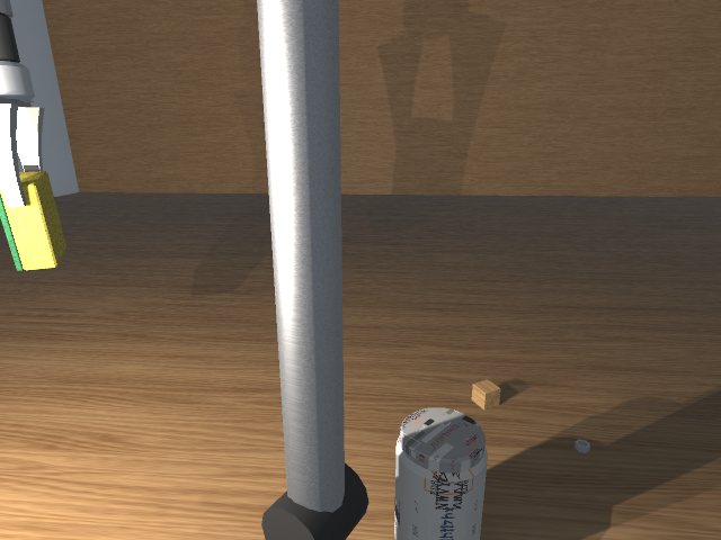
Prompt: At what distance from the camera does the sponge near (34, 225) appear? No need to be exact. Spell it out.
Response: Forty-eight centimetres

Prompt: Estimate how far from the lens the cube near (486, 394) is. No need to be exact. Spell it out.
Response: Sixty-seven centimetres

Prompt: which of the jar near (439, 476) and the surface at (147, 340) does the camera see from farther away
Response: The surface at (147, 340)

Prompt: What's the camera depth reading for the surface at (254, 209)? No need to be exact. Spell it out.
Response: Two hundred thirty-nine centimetres

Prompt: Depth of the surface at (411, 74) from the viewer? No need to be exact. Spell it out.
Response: Two hundred sixty-nine centimetres

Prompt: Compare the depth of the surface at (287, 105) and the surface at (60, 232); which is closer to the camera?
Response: The surface at (287, 105)

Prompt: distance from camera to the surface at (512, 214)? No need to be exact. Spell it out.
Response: Two hundred twenty-two centimetres

